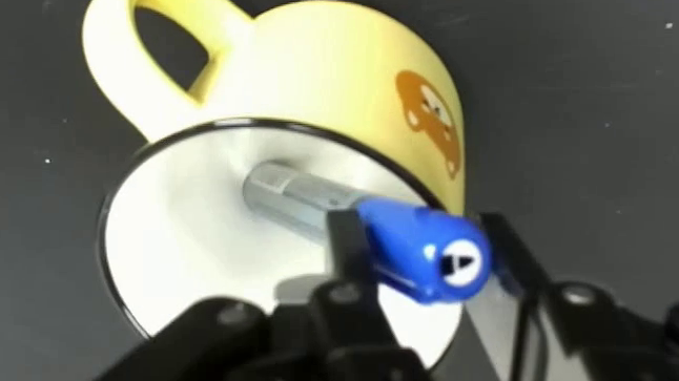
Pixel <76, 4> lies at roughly twenty-five centimetres from the camera.
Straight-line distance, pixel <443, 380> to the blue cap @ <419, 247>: twenty centimetres.
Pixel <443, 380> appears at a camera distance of thirty-four centimetres.
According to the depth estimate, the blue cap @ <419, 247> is fifteen centimetres from the camera.
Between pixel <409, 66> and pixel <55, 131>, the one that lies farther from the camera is pixel <55, 131>.
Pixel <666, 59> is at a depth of twenty-four centimetres.
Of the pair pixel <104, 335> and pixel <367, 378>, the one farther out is pixel <104, 335>.
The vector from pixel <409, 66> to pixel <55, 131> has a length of fifteen centimetres.
